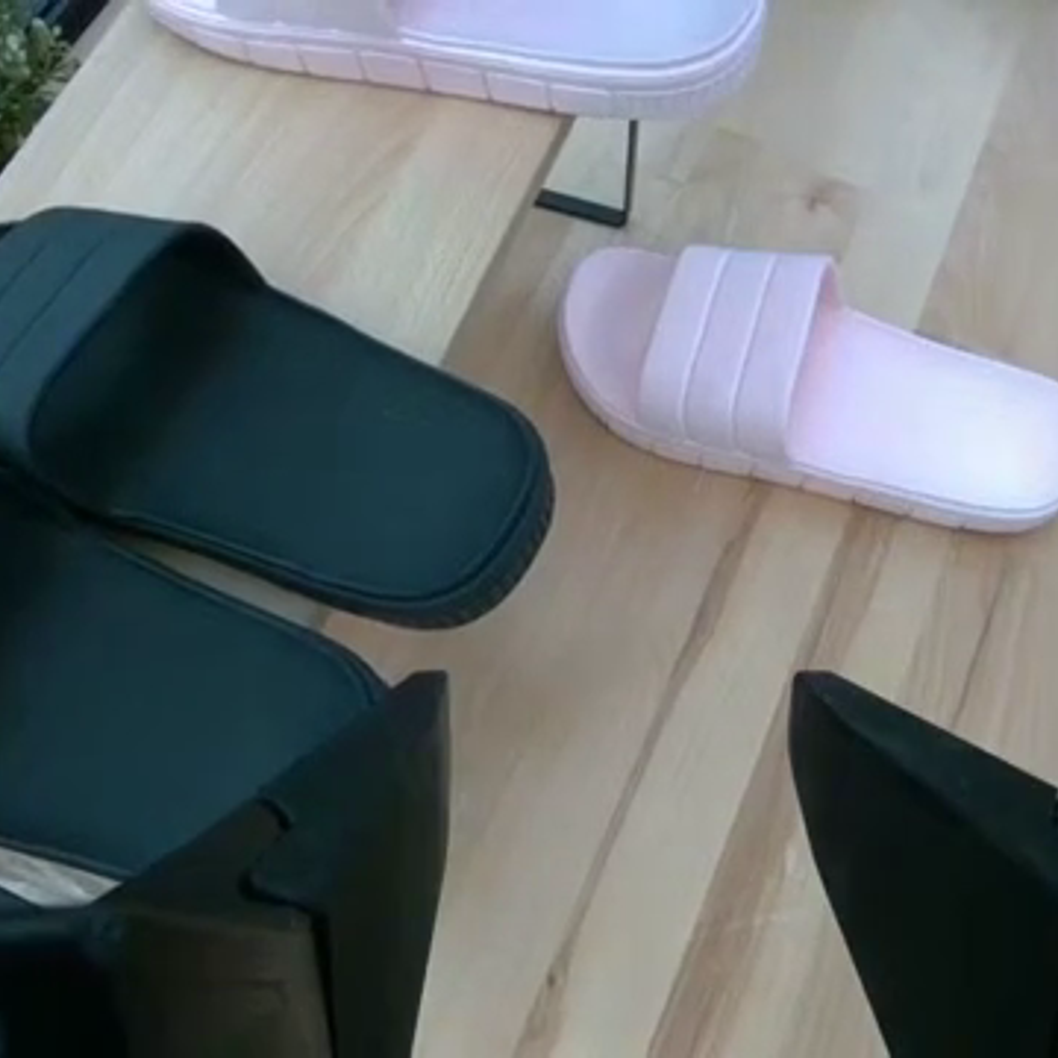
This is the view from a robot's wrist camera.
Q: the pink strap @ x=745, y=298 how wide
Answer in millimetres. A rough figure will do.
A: about 69 mm
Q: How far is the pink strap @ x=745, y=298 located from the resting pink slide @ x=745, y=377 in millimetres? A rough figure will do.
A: about 39 mm
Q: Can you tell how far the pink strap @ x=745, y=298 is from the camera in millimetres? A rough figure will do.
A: about 427 mm
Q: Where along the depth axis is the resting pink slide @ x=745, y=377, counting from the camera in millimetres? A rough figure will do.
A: about 416 mm
